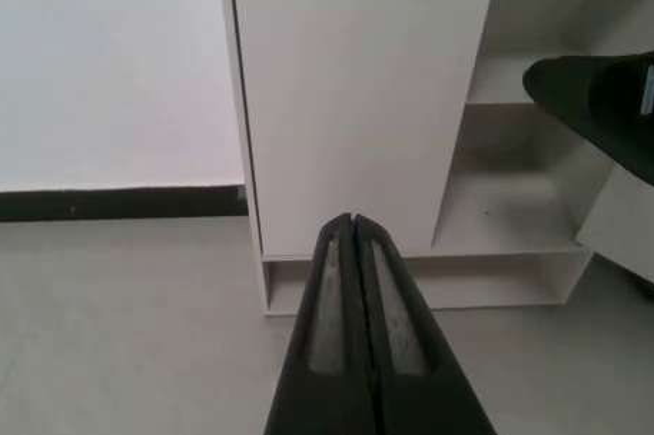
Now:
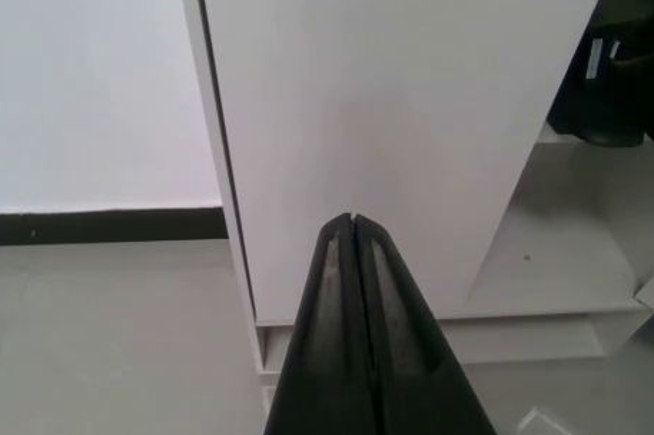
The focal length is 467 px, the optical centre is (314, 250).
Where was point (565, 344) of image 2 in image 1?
[523, 292]
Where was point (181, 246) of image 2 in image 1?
[197, 220]
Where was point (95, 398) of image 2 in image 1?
[128, 334]
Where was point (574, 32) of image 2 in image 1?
[484, 11]
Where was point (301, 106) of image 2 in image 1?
[302, 64]
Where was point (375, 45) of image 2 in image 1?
[351, 19]
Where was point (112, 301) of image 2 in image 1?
[140, 262]
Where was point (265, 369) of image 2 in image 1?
[270, 309]
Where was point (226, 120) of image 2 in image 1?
[250, 74]
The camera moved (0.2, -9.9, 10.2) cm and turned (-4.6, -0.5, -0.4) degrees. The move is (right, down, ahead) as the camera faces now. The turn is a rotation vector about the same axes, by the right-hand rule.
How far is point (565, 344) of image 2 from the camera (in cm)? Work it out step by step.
In image 1: (523, 292)
Lens distortion: small
Corrected for the turn = (523, 292) rotated by (4.6, 0.5, 0.4) degrees = (527, 256)
Parallax in y = 256 − 344 = -88 px
Pixels from centre = 256 − 250 = 6 px
Depth = (focal length × move down − pixels from centre × move ahead) / parallax = (467 × (-9.9) − 6 × 10.2) / (-88) = (-4623.3 − 61.2) / (-88) = -4684.5 / (-88) = 53.2 cm
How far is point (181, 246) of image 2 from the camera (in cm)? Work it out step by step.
In image 1: (197, 220)
Lens distortion: small
Corrected for the turn = (197, 220) rotated by (4.6, 0.5, 0.4) degrees = (201, 181)
Parallax in y = 181 − 246 = -65 px
Pixels from centre = 181 − 250 = -69 px
Depth = (focal length × move down − pixels from centre × move ahead) / parallax = (467 × (-9.9) − (-69) × 10.2) / (-65) = (-4623.3 − (-703.8)) / (-65) = -3919.5 / (-65) = 60.3 cm
